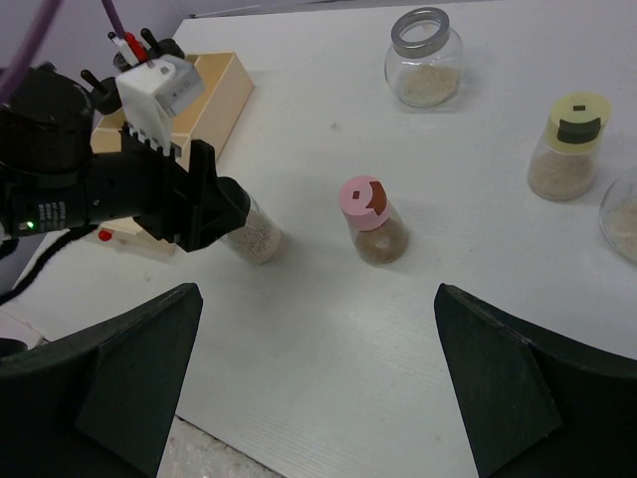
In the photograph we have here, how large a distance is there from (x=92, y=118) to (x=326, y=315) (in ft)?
1.009

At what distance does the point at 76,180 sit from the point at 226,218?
0.143m

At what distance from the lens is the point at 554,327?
37.2cm

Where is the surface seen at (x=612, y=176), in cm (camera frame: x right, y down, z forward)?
(31.9, -6.5, 41.5)

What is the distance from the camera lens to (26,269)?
695 mm

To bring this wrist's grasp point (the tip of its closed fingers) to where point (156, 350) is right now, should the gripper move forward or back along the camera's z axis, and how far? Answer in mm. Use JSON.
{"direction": "back", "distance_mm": 37}

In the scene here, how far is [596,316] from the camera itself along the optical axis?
36.4cm

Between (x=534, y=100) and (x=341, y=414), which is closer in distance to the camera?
(x=341, y=414)

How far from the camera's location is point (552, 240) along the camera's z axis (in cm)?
40.7

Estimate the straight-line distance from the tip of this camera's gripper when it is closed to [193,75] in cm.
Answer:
22.6

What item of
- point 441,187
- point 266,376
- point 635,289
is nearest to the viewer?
point 635,289

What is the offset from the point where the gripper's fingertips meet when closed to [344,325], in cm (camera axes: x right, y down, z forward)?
(3.4, 7.8, 29.4)

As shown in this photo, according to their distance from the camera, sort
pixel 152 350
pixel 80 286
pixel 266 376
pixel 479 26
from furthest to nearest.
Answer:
pixel 80 286 → pixel 479 26 → pixel 266 376 → pixel 152 350

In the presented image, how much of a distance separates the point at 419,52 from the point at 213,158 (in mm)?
290

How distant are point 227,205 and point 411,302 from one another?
0.726 feet

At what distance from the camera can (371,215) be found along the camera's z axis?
1.248ft

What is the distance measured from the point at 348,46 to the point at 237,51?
0.769 feet

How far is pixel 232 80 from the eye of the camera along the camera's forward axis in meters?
0.629

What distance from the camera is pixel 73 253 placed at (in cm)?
65.9

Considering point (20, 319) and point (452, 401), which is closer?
point (452, 401)

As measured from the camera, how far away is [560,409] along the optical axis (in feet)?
0.229

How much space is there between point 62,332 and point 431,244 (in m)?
0.552

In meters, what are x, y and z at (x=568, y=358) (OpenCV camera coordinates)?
(0.050, 0.024, 0.076)

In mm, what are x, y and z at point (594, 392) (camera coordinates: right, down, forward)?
(44, 25, 61)

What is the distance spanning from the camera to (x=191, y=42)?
0.824 m

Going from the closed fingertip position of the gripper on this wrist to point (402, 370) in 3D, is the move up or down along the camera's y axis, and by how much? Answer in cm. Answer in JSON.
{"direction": "down", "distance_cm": 11.6}
